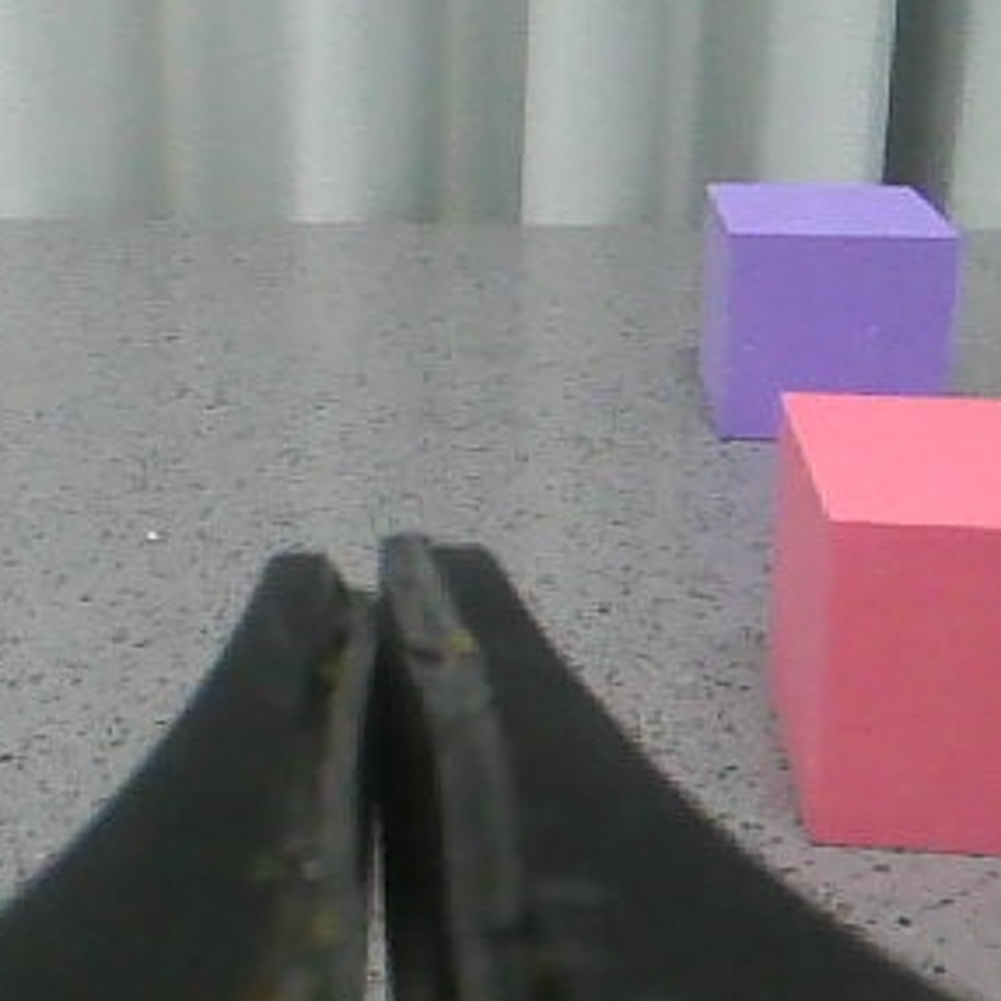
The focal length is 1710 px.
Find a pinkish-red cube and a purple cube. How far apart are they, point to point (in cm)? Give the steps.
Pinkish-red cube: pixel (985, 561), depth ≈ 28.1 cm
Purple cube: pixel (831, 281), depth ≈ 46.8 cm
Difference in the image plane ≈ 5.1 cm
Depth difference = 46.8 − 28.1 = 18.7 cm
Total distance = √(difference in the image plane² + depth difference²) = √(5.1² + 18.7²) = 19.4 cm
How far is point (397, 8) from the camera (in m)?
0.721
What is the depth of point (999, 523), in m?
0.281
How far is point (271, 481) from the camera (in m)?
0.455
